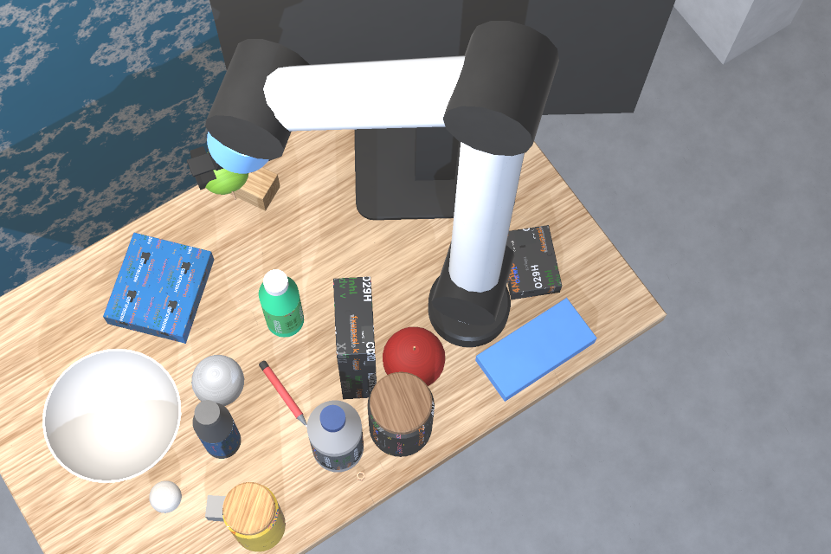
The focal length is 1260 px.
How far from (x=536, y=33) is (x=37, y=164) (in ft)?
3.71

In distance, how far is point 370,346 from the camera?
1.46 meters

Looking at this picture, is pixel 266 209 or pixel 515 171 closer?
pixel 515 171

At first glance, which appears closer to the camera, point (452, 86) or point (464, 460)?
point (452, 86)

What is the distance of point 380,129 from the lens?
1.76m

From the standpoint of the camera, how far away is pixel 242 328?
5.466 feet

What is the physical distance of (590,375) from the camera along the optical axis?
2.58 m

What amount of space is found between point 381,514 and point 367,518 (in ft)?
0.09

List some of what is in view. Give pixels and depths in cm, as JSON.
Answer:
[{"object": "bottle", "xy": [280, 304], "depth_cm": 155.7}]

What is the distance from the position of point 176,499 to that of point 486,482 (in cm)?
105.3

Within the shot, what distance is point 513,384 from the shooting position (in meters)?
1.62

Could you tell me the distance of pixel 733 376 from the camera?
8.489ft

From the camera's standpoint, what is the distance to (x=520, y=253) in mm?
1681

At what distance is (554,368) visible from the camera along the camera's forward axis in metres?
1.65

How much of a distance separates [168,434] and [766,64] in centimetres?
181.3

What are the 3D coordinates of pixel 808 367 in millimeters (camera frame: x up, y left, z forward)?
(-187, -812, 2597)

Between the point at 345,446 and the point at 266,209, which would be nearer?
the point at 345,446

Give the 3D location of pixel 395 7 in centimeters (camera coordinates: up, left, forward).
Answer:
(29.6, 2.2, 137.7)
